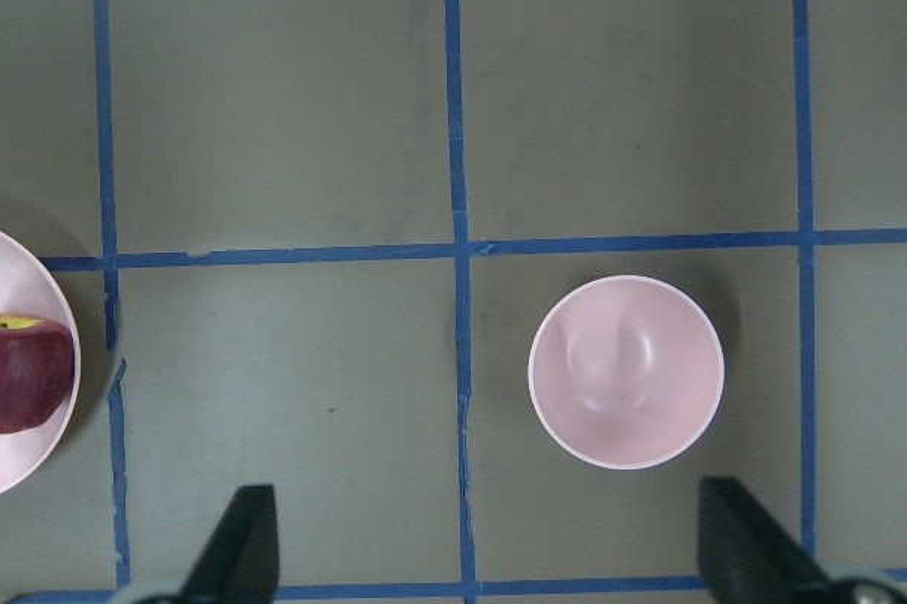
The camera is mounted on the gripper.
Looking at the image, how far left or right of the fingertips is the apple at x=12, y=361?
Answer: left by 26.1 centimeters
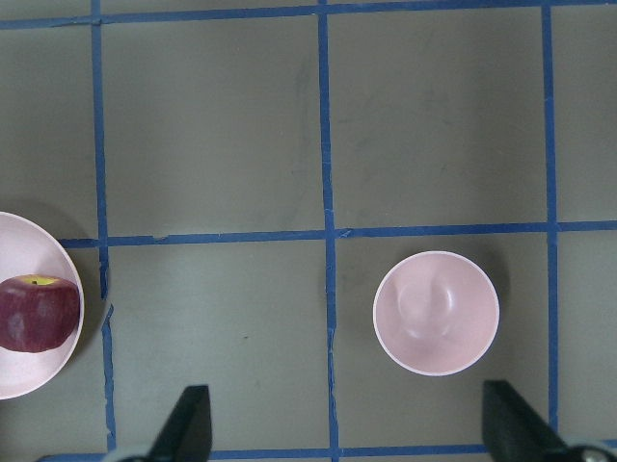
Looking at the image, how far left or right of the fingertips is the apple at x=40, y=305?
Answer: left by 26.1 centimeters
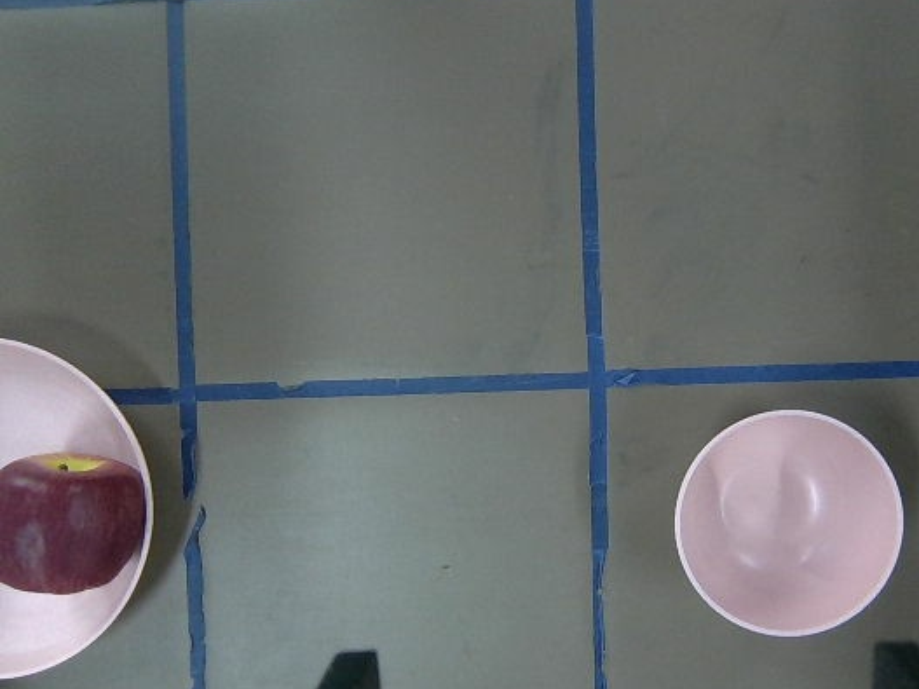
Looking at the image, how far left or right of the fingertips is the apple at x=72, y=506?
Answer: left by 26.2 centimeters
